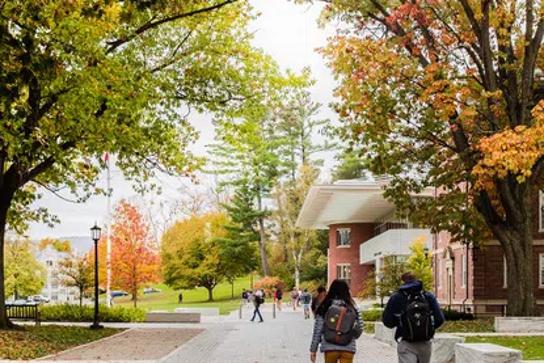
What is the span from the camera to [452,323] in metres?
34.3

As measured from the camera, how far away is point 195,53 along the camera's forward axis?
28.7 m

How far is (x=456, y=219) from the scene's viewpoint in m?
35.9

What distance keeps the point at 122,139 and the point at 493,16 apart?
12.2 metres

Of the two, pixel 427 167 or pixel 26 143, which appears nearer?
pixel 26 143

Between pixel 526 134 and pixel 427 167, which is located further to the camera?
pixel 427 167

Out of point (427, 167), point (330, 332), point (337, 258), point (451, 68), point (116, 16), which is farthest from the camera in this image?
point (337, 258)

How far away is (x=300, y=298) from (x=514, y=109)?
117ft

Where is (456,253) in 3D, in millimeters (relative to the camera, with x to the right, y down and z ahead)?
(9019, 3513, 49809)

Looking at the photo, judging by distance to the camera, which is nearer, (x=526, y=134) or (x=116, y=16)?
(x=116, y=16)

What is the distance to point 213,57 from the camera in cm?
2875

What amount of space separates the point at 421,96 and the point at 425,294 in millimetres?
18553

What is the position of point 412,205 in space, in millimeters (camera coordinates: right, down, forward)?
(4879, 818, 35479)

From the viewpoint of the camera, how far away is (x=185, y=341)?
30.8 m

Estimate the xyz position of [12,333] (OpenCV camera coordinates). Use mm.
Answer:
(-6860, 4013, 27390)

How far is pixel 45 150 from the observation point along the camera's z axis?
23989 mm

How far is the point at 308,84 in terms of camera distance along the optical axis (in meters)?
30.8

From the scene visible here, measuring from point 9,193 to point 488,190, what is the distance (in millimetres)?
14578

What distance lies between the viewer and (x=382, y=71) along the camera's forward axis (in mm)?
30601

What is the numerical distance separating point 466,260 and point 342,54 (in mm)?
19319

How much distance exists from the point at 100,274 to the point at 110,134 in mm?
37847

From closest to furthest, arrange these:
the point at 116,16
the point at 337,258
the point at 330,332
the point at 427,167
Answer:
the point at 330,332
the point at 116,16
the point at 427,167
the point at 337,258

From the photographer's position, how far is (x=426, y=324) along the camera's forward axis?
1198cm
